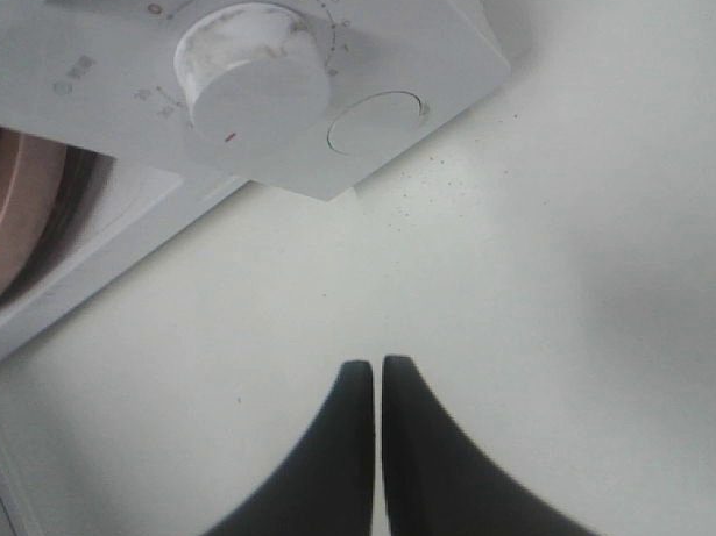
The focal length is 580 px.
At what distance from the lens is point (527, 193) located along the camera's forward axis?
0.693 ft

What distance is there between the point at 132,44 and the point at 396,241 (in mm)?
131

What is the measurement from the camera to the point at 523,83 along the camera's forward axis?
8.58 inches

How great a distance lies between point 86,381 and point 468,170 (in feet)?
0.799

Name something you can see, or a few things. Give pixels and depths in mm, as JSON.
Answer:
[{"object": "round button", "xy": [375, 121], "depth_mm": 188}]

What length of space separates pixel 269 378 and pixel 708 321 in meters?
0.171

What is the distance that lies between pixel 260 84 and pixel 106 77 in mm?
39

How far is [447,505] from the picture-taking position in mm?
70

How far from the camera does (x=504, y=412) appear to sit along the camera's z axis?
0.674 feet

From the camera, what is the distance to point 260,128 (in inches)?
5.98

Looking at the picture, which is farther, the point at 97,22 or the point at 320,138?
the point at 320,138

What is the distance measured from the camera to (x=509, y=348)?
20.7 cm

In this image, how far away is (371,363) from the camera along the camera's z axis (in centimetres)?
23.5

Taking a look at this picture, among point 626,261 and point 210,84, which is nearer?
point 210,84

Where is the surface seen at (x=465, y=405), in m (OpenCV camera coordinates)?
(0.039, 0.050, 0.213)

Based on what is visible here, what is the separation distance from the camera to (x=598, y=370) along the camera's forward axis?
0.191 meters

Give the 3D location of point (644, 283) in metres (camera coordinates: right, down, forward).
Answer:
(0.092, 0.005, 0.187)

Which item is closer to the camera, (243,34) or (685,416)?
(243,34)
